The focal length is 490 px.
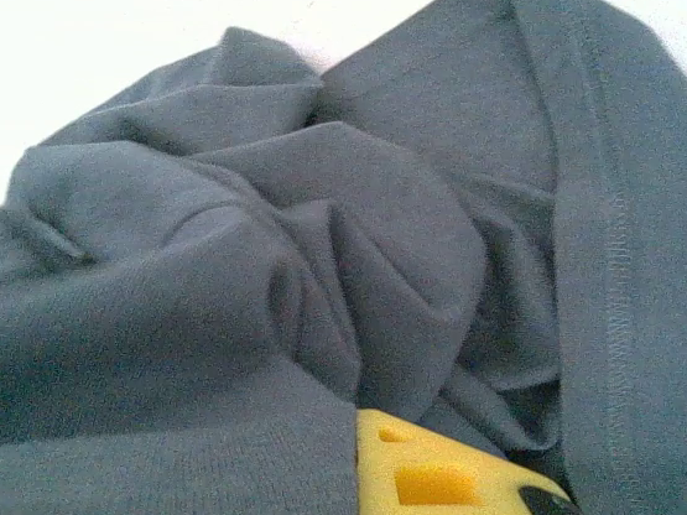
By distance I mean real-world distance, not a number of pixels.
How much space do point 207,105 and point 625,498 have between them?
188 mm

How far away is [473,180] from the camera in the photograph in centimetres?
19.2

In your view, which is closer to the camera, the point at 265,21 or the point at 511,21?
the point at 511,21

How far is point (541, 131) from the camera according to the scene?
7.03 inches

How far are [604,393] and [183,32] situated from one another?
267mm

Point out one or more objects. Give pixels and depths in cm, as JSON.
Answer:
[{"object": "t-shirt", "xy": [266, 246], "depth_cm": 11.6}]

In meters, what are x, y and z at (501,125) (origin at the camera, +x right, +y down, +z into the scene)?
(0.061, -0.051, 0.186)

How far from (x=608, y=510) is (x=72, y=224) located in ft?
0.602

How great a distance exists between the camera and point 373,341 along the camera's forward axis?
0.151m

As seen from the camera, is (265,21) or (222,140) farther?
(265,21)

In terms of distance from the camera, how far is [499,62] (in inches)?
7.32

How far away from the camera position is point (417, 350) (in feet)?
0.500

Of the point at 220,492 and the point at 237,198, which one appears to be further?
the point at 237,198

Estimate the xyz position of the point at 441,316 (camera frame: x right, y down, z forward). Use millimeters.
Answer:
(31, 19, 155)

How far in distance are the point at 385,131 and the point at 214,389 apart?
0.142m

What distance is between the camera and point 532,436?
0.160 metres

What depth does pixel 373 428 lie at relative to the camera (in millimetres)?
81

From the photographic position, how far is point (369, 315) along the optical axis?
151 mm
